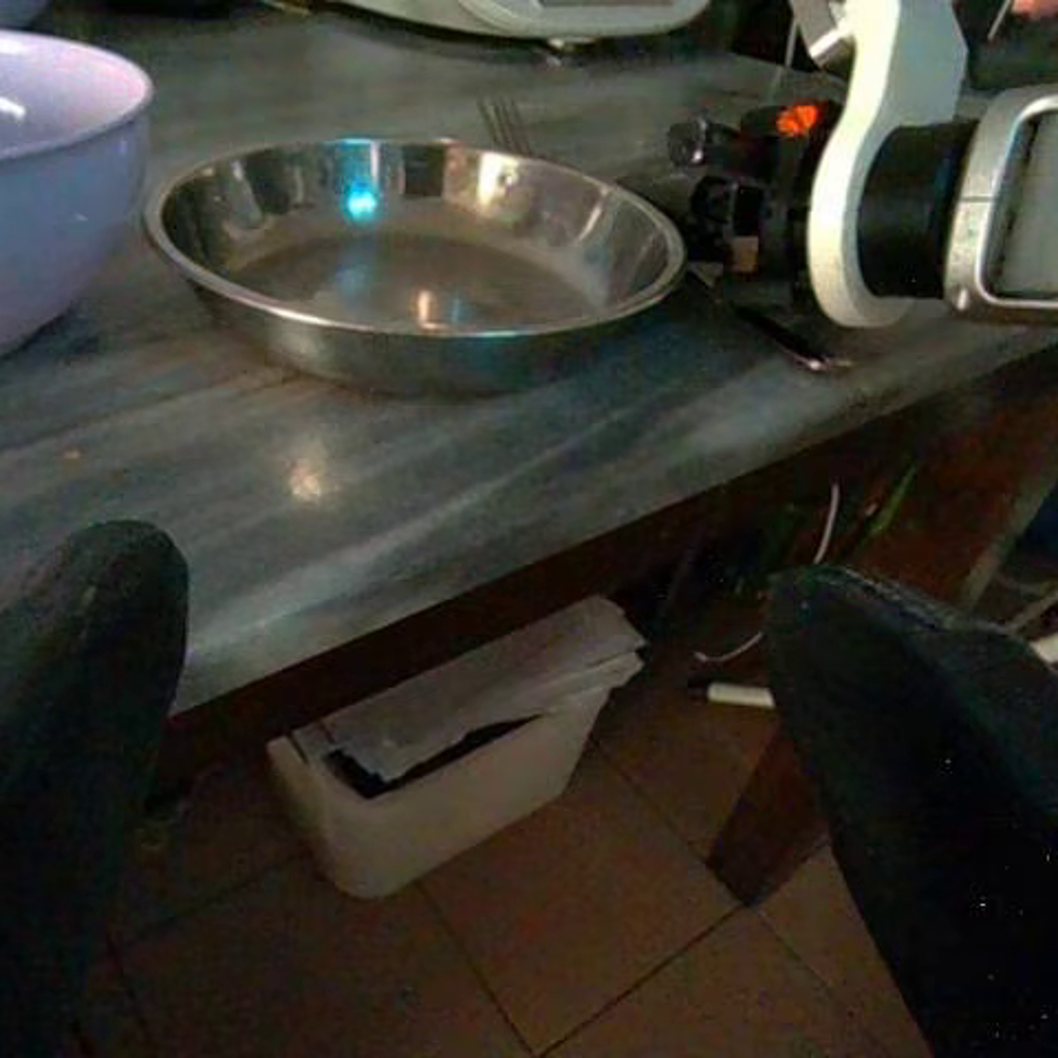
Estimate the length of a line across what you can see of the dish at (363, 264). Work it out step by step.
True span ≈ 14.0 cm
Endpoints: (169, 260), (683, 273)
Span in pixels = √((683 - 169)² + (273 - 260)²) = 514 px
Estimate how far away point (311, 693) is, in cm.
19.9
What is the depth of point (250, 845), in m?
0.910
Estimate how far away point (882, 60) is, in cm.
24.7
